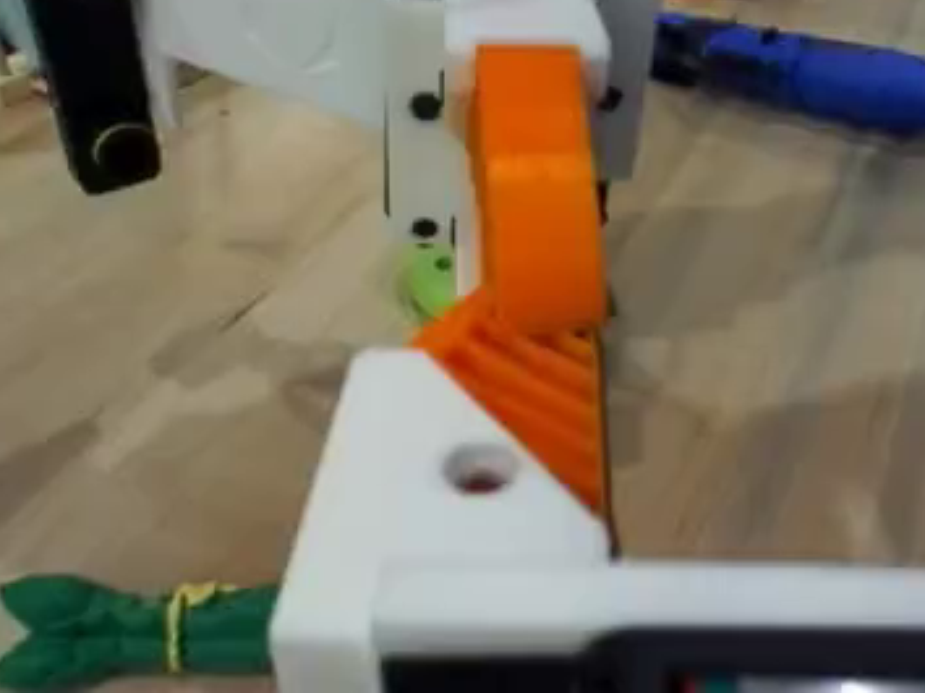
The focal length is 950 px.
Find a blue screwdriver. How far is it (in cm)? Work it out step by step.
Location: (847, 82)
Endpoints: (818, 115), (833, 41)
Size in pixels = √((833 − 818)² + (115 − 41)²) = 76 px
Physical size ≈ 4.4 cm
Depth = focal length × physical size ÷ size in pixels = 950 × 4.4 ÷ 76 = 55.0 cm
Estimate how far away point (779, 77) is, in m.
0.570
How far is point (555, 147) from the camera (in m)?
0.155
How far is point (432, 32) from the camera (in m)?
0.224
